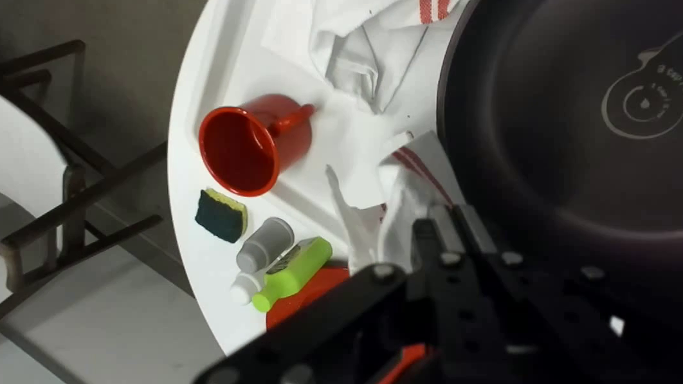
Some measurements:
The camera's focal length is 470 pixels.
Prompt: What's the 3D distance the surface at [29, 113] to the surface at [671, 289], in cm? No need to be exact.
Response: Roughly 143 centimetres.

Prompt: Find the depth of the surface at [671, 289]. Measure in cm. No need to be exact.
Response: Roughly 36 centimetres.

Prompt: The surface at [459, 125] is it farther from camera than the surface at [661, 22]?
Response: Yes.

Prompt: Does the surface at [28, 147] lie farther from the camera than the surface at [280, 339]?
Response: Yes.

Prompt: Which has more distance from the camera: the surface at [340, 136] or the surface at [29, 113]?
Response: The surface at [29, 113].

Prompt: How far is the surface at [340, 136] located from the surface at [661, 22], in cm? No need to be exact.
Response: Roughly 29 centimetres.

